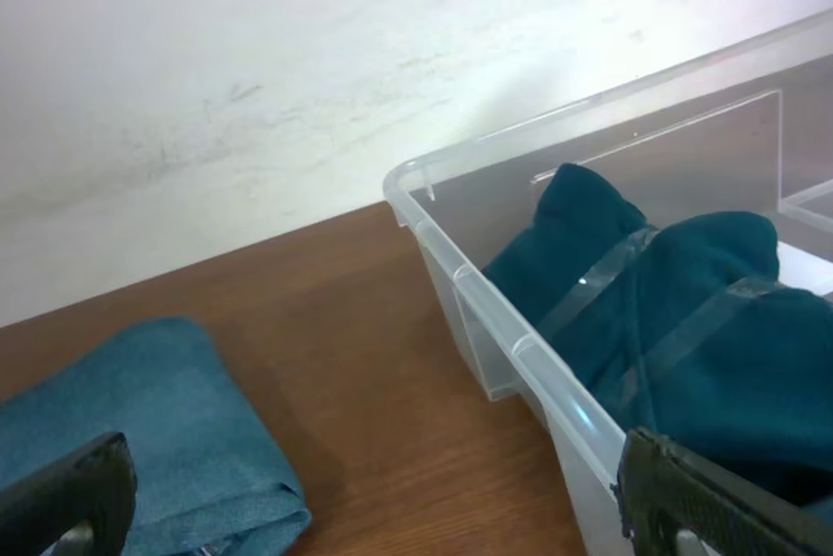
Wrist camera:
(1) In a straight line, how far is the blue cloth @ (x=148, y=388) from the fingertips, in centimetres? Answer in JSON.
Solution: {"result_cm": 28.4}
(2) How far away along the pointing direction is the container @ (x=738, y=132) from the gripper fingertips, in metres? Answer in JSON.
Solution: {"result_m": 0.278}
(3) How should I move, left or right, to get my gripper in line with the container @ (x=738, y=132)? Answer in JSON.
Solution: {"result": "right"}
